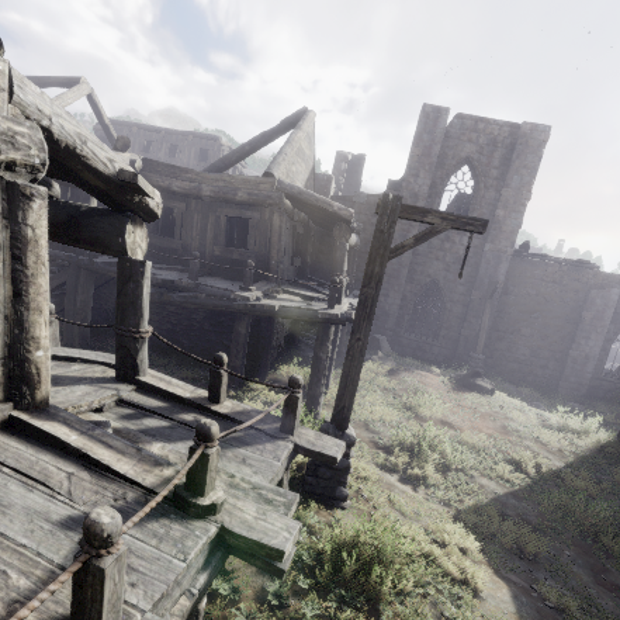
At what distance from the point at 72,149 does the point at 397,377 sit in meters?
14.2

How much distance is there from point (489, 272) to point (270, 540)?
72.8 feet

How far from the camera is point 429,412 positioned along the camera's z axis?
13609 mm

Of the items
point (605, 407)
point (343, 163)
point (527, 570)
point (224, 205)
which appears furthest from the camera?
point (343, 163)

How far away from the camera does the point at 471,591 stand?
5.46 metres

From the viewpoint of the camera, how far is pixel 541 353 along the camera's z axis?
23.6 meters

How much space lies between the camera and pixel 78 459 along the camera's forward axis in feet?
12.7

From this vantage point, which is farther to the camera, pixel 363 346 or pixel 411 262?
pixel 411 262

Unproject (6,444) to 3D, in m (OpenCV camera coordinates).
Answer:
(-2.70, 1.20, 3.73)

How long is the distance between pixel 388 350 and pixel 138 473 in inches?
691

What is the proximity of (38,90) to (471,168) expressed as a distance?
22794mm

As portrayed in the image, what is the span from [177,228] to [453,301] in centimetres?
1519

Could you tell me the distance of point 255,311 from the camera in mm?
11521

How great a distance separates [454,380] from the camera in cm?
1763

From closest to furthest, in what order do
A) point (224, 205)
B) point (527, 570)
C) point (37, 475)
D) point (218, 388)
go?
point (37, 475) < point (218, 388) < point (527, 570) < point (224, 205)

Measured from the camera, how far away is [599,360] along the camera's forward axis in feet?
76.7

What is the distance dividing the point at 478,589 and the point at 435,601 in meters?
0.79

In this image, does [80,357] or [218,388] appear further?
[80,357]

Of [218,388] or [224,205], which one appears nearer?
[218,388]

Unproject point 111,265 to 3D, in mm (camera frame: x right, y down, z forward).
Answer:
(-5297, -1152, 11892)

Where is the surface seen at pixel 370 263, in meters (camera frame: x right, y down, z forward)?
(0.87, -0.64, 6.78)

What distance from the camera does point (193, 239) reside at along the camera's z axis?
46.5ft

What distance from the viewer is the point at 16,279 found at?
3892mm
